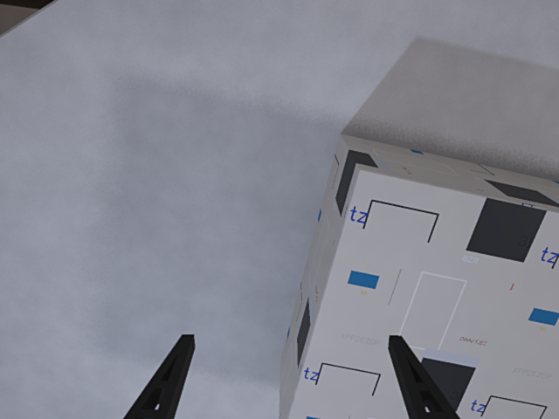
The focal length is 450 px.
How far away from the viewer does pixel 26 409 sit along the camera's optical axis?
42.5cm

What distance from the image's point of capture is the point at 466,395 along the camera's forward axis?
11.27 inches

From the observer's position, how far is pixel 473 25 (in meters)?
0.301

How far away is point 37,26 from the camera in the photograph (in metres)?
0.308

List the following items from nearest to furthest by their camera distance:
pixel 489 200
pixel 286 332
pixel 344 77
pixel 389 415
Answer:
pixel 489 200 < pixel 389 415 < pixel 344 77 < pixel 286 332

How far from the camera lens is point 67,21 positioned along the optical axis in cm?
30.6

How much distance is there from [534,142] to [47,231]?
377 mm

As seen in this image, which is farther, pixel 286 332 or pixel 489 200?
pixel 286 332

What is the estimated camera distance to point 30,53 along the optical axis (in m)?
0.314

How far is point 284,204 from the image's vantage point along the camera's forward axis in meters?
0.348

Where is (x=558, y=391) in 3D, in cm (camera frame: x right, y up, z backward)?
(17.5, -11.4, -28.3)

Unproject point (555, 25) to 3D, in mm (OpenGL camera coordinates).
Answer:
(183, 122, -300)

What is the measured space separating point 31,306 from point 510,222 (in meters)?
0.373

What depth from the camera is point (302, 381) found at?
0.937 feet

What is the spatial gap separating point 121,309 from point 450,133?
29.8 cm

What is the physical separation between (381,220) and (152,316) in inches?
9.12

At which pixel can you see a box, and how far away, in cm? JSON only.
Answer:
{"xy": [427, 285], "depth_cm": 26.0}

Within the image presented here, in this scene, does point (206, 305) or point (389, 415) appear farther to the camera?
point (206, 305)
